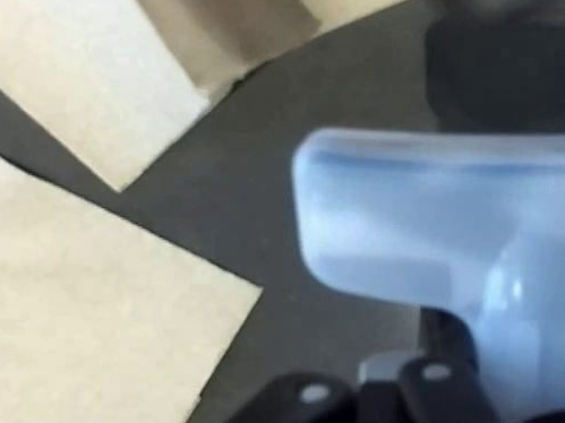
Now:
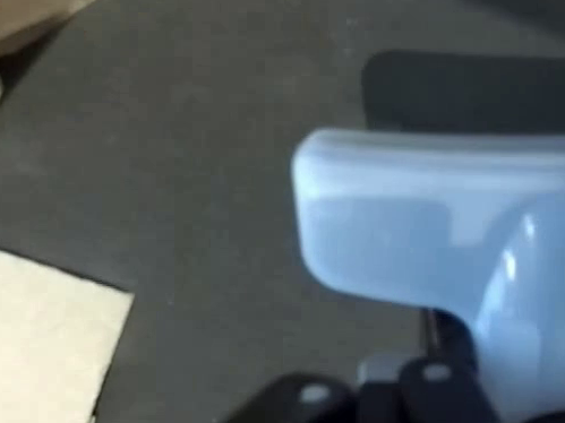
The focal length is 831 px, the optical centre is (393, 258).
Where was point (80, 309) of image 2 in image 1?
[216, 297]
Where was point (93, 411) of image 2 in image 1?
[201, 391]
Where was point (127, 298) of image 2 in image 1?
[257, 291]
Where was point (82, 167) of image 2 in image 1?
[249, 176]
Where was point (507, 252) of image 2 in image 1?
moved
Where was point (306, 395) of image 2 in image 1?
on the gripper
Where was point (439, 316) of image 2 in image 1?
on the gripper
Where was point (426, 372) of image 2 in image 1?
on the gripper
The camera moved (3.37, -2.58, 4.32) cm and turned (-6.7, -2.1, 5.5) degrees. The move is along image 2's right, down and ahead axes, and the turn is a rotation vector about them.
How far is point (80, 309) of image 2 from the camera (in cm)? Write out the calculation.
In image 1: (216, 297)
Lens distortion: small
With the camera's turn undone = (216, 297) rotated by (6.7, 2.1, -5.5) degrees = (247, 215)
Parallax in x = 247 - 80 = 167 px
Pixels from centre = 247 - 393 = -146 px
Depth = (focal length * move right - pixels from centre * move ahead) / parallax = (831 * 3.37 - (-146) * 4.32) / 167 = (2800.47 - (-630.72)) / 167 = 3431.19 / 167 = 20.5 cm
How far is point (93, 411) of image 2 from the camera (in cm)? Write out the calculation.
In image 1: (201, 391)
Lens distortion: small
With the camera's turn undone = (201, 391) rotated by (6.7, 2.1, -5.5) degrees = (244, 308)
Parallax in x = 244 - 93 = 151 px
Pixels from centre = 244 - 393 = -149 px
Depth = (focal length * move right - pixels from centre * move ahead) / parallax = (831 * 3.37 - (-149) * 4.32) / 151 = (2800.47 - (-643.68)) / 151 = 3444.15 / 151 = 22.8 cm
